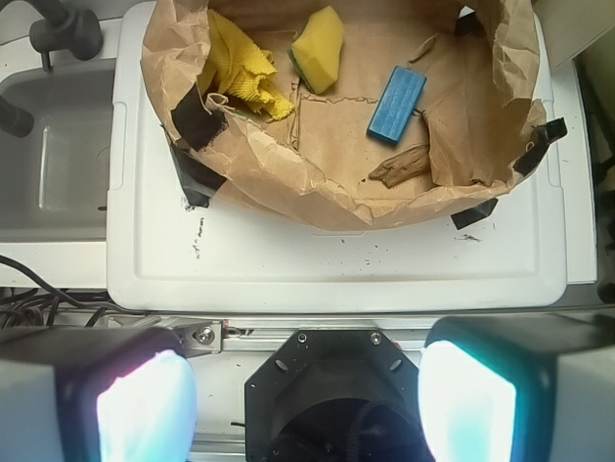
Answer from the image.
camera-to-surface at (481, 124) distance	27.9 cm
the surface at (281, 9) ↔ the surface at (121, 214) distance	23.1 cm
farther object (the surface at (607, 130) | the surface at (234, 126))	the surface at (607, 130)
